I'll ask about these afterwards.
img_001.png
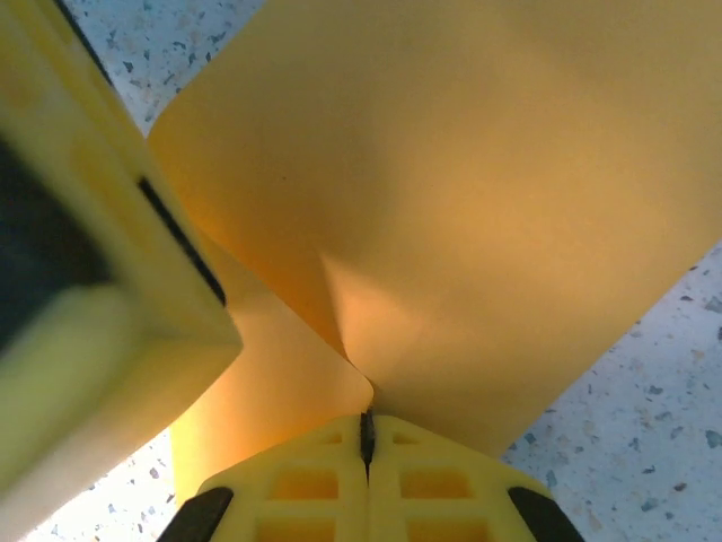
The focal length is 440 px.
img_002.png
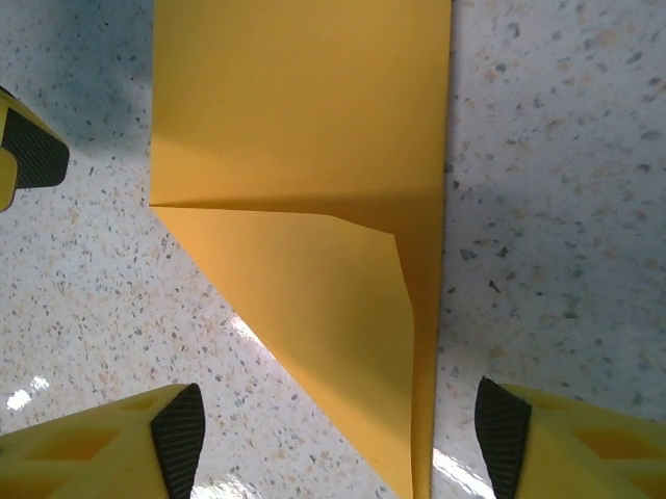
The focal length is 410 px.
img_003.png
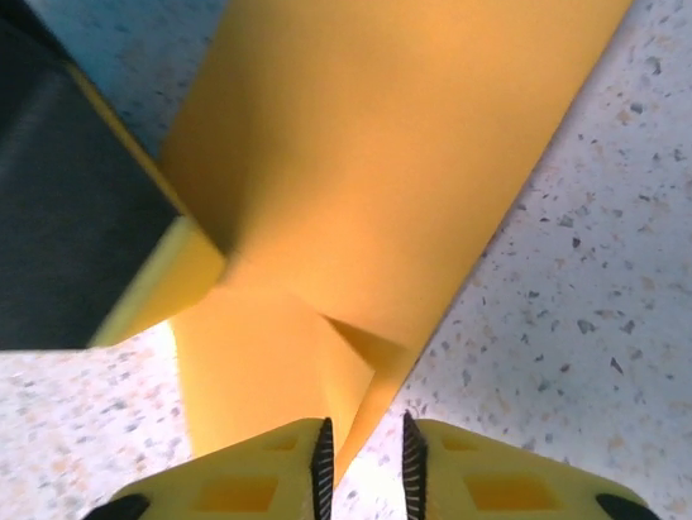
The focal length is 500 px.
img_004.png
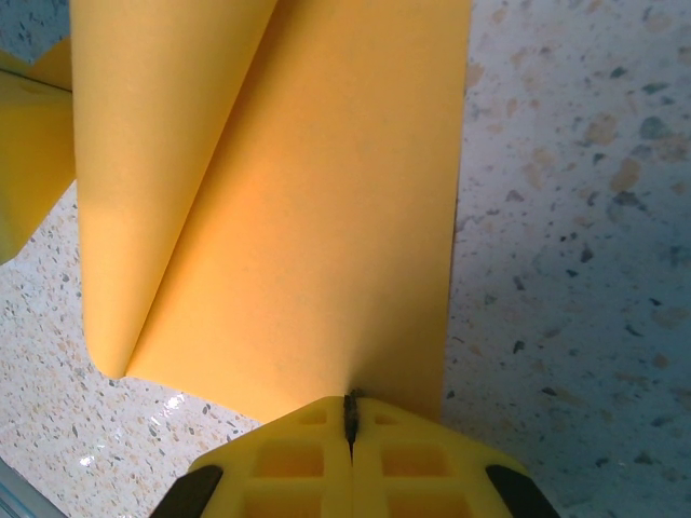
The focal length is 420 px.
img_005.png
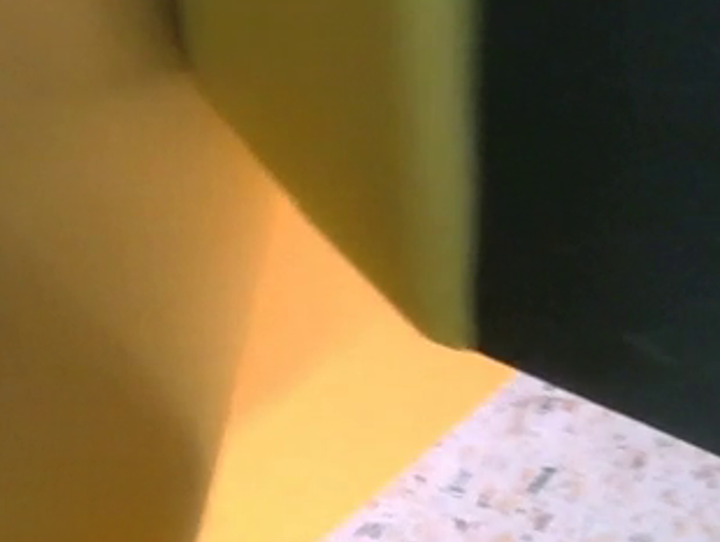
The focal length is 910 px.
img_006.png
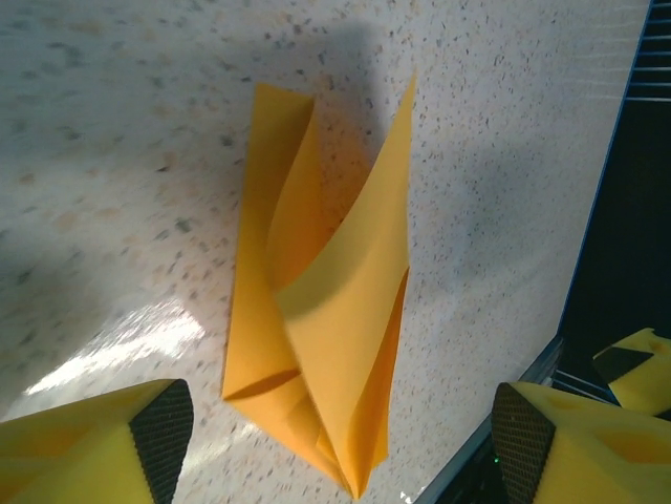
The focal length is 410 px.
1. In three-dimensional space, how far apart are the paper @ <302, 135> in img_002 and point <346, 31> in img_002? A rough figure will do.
4 cm.
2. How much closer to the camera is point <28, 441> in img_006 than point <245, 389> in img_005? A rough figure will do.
4 cm.
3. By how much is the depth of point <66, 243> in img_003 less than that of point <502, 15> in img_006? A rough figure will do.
12 cm.
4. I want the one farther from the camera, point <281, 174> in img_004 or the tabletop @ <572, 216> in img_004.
Point <281, 174> in img_004.
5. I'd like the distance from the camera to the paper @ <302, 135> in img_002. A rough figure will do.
14 cm.
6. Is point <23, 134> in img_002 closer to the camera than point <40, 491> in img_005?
No.
